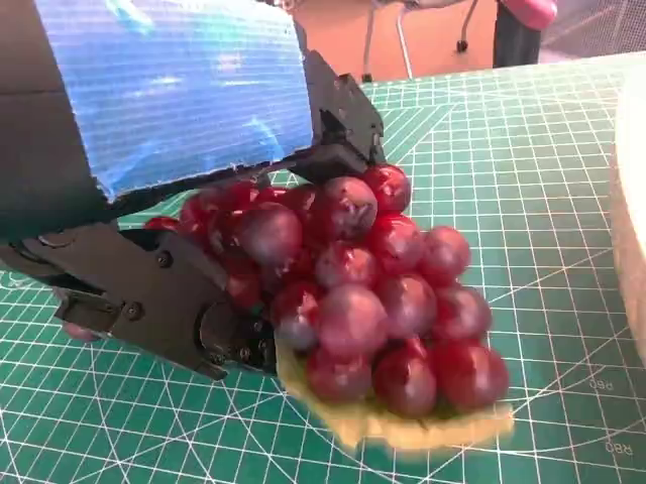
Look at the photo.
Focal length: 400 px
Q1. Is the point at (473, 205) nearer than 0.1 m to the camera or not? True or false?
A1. False.

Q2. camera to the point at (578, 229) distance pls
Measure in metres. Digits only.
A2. 0.159

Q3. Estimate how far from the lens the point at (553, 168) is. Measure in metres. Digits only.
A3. 0.186

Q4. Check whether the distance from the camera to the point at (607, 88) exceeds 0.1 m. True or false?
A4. True.

